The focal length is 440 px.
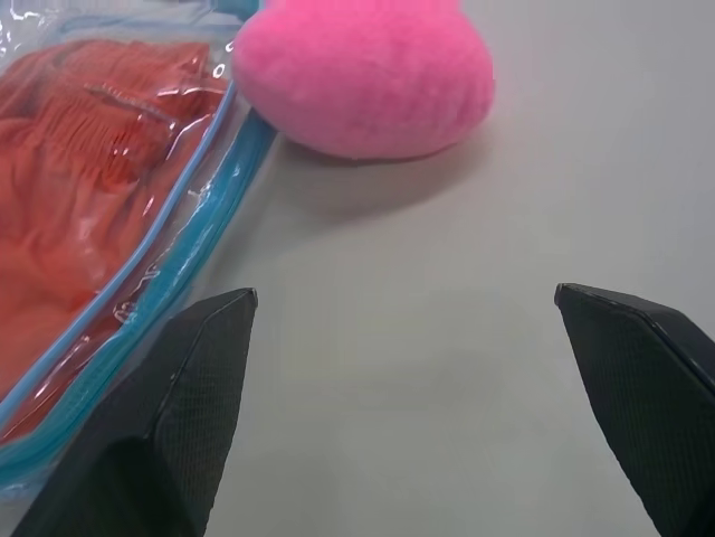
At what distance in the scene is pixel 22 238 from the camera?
15.2 cm

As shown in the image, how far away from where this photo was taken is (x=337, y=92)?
14.9 cm

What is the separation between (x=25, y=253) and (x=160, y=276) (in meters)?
0.052

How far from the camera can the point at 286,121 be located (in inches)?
6.33

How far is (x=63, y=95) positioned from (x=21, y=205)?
50mm

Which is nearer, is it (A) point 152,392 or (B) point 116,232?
(A) point 152,392

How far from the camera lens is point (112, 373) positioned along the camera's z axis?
0.411ft

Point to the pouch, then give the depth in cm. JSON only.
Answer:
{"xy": [169, 281], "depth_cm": 14.1}

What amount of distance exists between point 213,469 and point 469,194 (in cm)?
13.9

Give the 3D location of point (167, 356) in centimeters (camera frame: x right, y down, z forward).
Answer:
(-2.8, 1.3, 6.5)

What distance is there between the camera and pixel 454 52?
0.482 ft

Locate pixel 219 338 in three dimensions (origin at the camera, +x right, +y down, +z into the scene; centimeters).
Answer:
(-2.4, 1.2, 7.7)

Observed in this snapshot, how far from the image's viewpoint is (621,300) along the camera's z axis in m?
0.081

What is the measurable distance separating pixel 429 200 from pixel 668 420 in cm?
12.4

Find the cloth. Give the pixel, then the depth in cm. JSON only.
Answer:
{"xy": [78, 167], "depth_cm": 16.2}

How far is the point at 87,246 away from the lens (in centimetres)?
15.3

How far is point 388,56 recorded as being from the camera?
0.473 feet

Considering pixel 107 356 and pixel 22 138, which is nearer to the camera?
pixel 107 356

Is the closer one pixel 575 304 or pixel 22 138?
pixel 575 304
